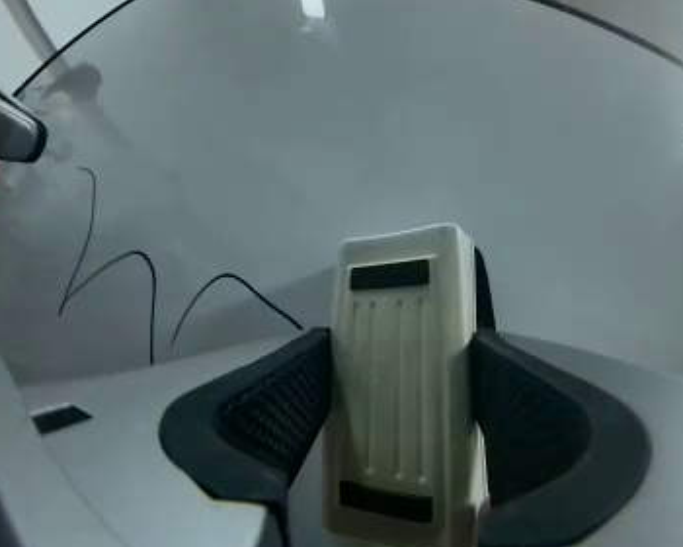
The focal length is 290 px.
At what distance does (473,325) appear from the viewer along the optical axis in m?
0.10

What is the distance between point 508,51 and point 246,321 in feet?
0.99

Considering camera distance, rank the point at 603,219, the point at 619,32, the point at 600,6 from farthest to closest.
the point at 600,6, the point at 619,32, the point at 603,219

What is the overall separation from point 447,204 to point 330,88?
134 mm

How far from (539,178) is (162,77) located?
35.4cm

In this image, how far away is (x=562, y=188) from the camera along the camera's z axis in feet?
0.49

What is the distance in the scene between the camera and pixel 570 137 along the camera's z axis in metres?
0.16

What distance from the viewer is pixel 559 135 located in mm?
160

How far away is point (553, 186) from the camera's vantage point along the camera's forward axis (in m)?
0.15

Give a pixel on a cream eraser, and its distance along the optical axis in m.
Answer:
(406, 393), 0.098 m

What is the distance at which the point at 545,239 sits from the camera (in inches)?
5.77

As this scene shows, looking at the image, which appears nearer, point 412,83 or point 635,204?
point 635,204

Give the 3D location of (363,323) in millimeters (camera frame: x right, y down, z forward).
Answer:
(8, 18, 107)

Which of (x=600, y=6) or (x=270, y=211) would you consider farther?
(x=600, y=6)

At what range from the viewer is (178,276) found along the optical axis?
0.18m

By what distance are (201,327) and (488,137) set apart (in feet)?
0.70

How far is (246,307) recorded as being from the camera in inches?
6.69

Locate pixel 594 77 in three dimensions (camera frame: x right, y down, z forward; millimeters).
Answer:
(233, -171, 166)
